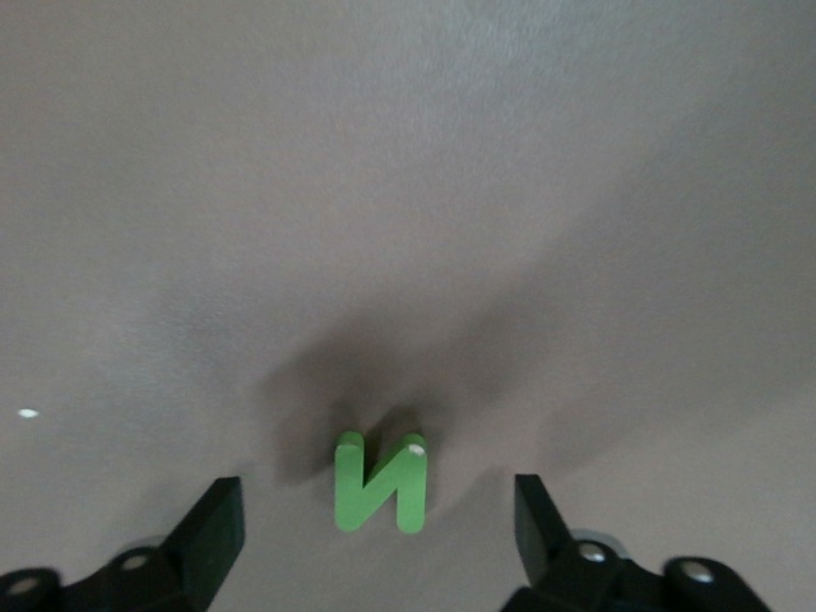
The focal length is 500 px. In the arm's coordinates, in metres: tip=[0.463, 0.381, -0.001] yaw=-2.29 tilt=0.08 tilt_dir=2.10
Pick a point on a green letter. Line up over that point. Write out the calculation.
Green letter: pixel (400, 472)
Where the gripper would land: (378, 487)
Offset right in the picture ≈ 0.008 m
Offset up in the picture ≈ 0.009 m
Picture right, in the arm's axes = (cos(yaw), sin(yaw)) = (cos(-2.29), sin(-2.29)) = (-0.659, -0.752)
Picture up, in the arm's axes = (-sin(yaw), cos(yaw)) = (0.752, -0.659)
Move = offset right · picture right + offset up · picture up = 0.008 · (-0.659, -0.752) + 0.009 · (0.752, -0.659) = (0.001, -0.012) m
Goal = tip + move = (0.463, 0.381) + (0.001, -0.012) = (0.464, 0.369) m
Length of the move = √(0.001² + (-0.012)²) = 0.012 m
Already lined up (within 0.02 m)? 0.012 < 0.02, so yes
